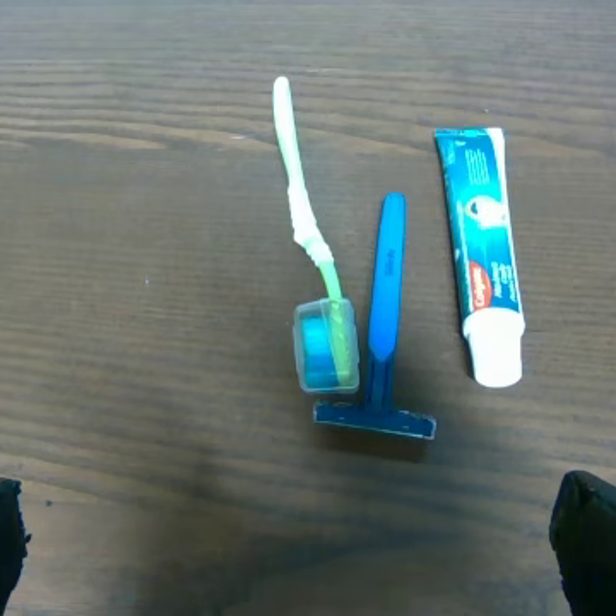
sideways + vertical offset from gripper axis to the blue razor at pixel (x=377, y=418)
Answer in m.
right 0.036 and down 0.048
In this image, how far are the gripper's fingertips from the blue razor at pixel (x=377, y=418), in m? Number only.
0.106
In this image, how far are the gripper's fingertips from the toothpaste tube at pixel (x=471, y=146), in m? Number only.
0.214
